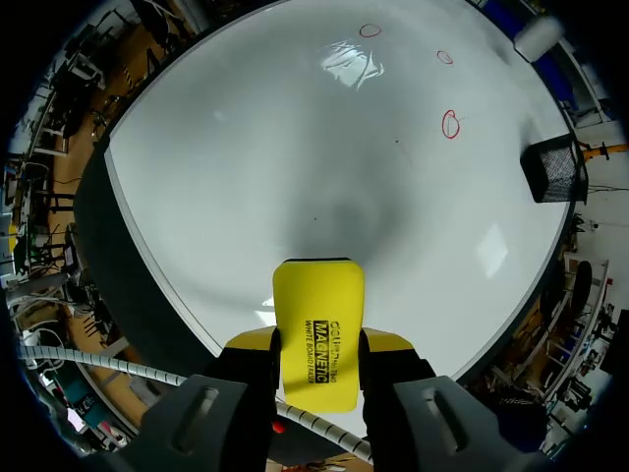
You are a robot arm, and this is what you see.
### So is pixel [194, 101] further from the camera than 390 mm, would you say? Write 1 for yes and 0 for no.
0

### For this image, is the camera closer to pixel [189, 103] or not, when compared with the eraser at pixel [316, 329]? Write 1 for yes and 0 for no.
0

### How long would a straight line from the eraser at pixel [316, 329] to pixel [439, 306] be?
I get 152 mm.

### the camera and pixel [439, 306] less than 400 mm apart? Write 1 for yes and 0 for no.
1

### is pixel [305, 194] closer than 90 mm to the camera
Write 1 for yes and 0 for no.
0

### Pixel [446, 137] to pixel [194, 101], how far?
Looks like 274 mm.

